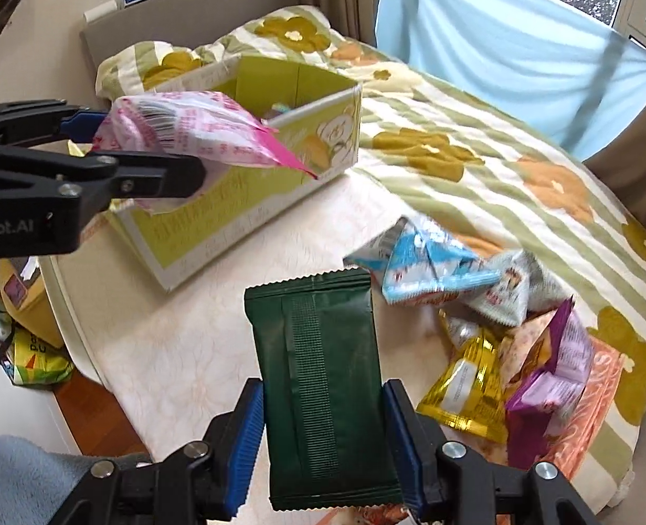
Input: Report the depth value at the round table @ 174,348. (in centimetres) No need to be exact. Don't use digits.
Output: twenty-seven centimetres
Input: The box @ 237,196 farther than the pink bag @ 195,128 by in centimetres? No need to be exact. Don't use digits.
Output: seventeen centimetres
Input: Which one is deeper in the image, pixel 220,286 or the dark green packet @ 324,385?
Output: pixel 220,286
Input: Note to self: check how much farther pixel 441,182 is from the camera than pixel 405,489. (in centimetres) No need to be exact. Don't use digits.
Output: sixty-two centimetres
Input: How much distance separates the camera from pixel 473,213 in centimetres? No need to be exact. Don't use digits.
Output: sixty-two centimetres
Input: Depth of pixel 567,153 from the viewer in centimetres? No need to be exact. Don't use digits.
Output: eighty-two centimetres
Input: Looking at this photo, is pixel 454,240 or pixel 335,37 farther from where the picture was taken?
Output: pixel 335,37
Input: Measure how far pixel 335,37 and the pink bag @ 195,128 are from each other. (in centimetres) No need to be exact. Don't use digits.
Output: one hundred thirty-eight centimetres
